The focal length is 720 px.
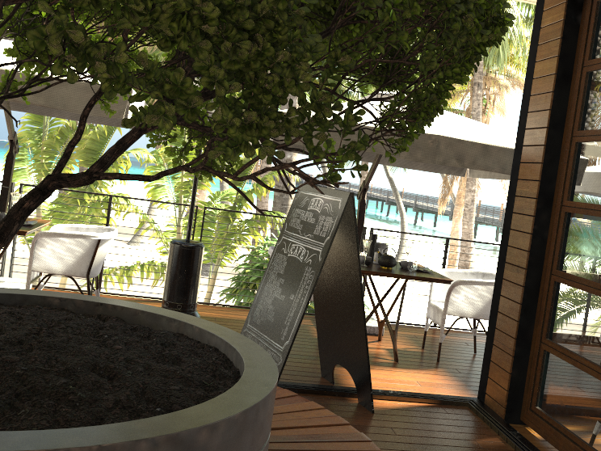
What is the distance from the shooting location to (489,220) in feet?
192

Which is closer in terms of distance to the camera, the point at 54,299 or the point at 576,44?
the point at 54,299

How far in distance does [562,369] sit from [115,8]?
4031 mm

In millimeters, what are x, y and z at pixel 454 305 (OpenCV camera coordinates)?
(1339, 699, 6210)

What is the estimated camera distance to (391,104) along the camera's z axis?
184 cm

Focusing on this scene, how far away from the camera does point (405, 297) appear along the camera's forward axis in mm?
23014

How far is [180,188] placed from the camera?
512 inches

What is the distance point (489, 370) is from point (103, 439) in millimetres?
3933

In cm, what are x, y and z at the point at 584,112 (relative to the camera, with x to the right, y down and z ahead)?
(180, -71, 445)

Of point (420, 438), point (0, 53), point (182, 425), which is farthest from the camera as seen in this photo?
point (0, 53)

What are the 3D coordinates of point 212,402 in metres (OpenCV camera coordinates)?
(-0.23, 0.46, 1.89)

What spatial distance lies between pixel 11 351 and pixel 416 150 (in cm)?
358

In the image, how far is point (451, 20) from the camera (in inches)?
61.7

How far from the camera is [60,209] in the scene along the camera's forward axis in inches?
481

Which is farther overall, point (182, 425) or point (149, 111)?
point (182, 425)

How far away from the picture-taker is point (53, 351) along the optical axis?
216cm

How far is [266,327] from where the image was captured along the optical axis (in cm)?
470

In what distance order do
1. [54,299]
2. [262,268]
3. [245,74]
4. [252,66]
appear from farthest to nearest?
[262,268] → [54,299] → [245,74] → [252,66]

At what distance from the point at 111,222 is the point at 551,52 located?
8.31m

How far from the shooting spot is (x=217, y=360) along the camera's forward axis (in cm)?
244

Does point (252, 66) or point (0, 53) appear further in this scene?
point (0, 53)

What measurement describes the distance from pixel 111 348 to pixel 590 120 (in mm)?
3333

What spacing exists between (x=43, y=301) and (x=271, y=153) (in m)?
1.87
